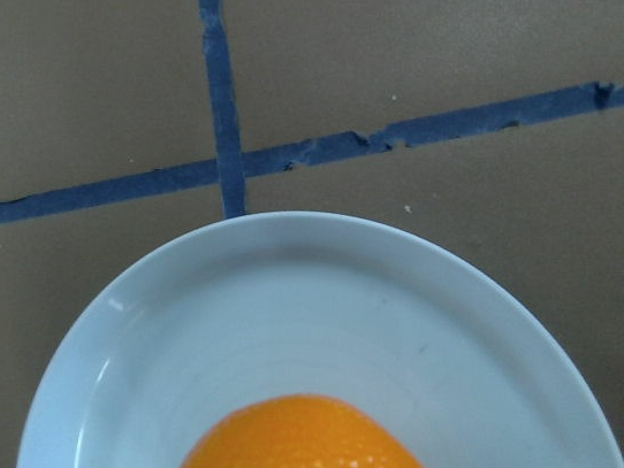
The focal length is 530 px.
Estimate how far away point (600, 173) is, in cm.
16.8
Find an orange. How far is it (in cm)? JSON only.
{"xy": [302, 452], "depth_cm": 12.8}
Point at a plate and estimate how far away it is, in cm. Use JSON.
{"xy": [234, 332], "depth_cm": 18.6}
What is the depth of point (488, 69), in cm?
18.2
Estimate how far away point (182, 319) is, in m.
0.190
